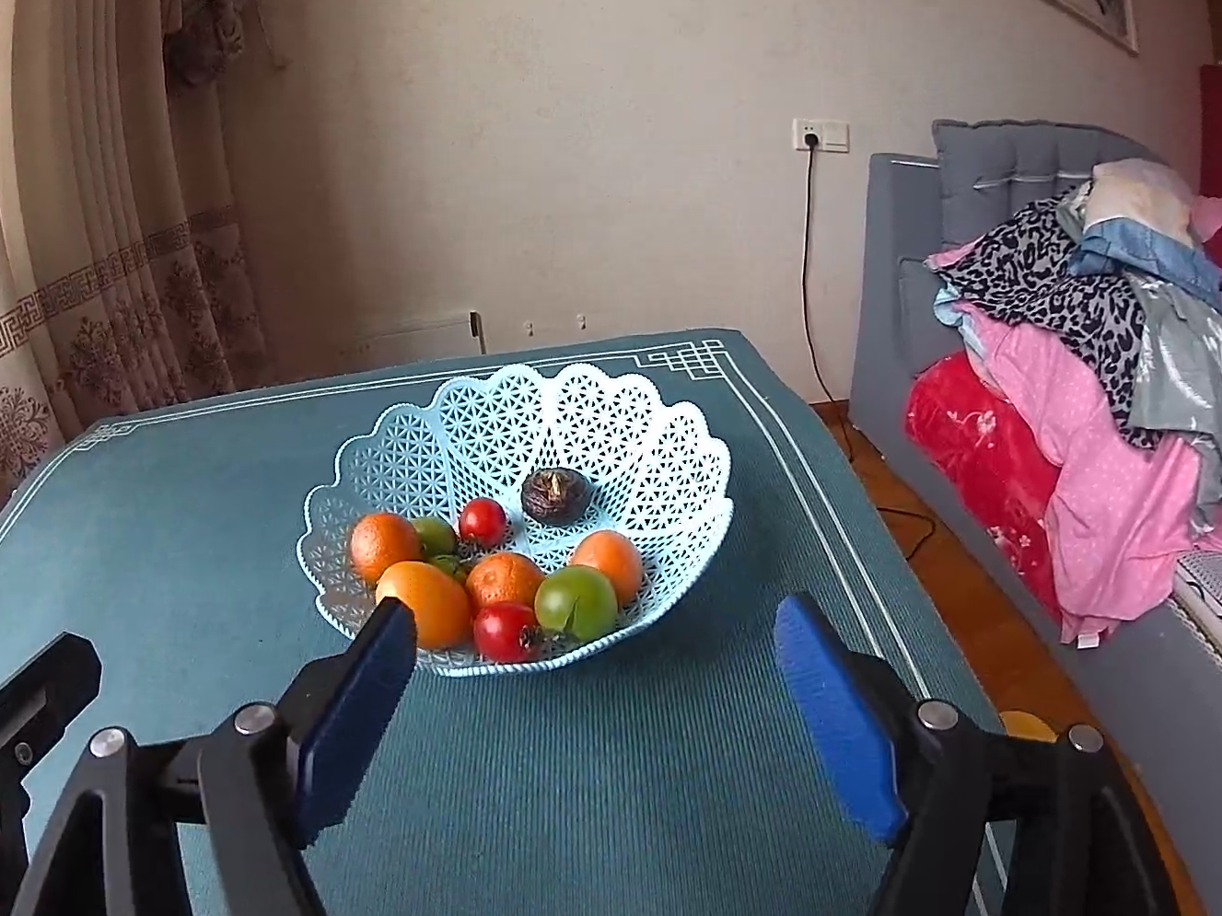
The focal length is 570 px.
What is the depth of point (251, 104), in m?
1.034
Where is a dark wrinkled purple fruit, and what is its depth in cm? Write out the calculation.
Position in the image: (557, 493)
Endpoints: (521, 496), (590, 496)
Apparent span = 590 − 521 = 69 px
True span ≈ 3.8 cm
Distance from the camera = focal length × true span / apparent span = 570 × 3.8 / 69 = 31.4 cm
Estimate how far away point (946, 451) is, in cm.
124.4
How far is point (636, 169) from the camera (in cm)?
131.1
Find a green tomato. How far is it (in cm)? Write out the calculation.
Position in the image: (573, 601)
Endpoints: (540, 588), (617, 614)
Apparent span = √((617 − 540)² + (614 − 588)²) = 81 px
True span ≈ 3.3 cm
Distance from the camera = focal length × true span / apparent span = 570 × 3.3 / 81 = 23.2 cm
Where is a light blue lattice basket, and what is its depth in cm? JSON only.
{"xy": [655, 469], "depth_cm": 32.2}
